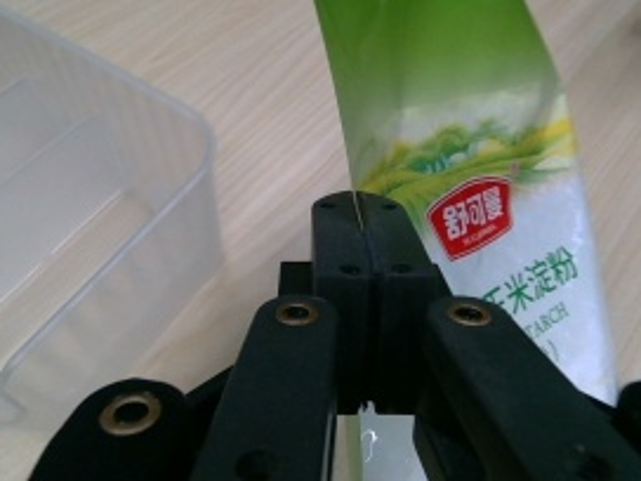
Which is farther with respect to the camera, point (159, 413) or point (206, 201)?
point (206, 201)

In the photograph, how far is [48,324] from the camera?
170 mm

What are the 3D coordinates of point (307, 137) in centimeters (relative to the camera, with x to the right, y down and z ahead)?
(-0.8, -6.6, 33.0)

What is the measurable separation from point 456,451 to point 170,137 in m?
0.208

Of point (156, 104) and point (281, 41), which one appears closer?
point (156, 104)

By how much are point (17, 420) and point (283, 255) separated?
5.76 inches

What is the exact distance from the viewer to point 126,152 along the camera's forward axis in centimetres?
28.4

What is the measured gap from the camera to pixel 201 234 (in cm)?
23.3

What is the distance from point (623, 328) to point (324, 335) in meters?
0.250

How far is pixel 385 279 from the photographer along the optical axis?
0.276 feet

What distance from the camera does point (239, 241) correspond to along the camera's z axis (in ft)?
0.954

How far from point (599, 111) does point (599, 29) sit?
0.312 feet

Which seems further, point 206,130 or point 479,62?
point 206,130

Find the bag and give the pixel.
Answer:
(460, 175)

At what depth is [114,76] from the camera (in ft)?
0.768

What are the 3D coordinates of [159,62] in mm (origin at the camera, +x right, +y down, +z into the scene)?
(-117, -129, 368)

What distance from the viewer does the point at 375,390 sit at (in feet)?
0.296

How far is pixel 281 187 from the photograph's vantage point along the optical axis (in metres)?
0.310
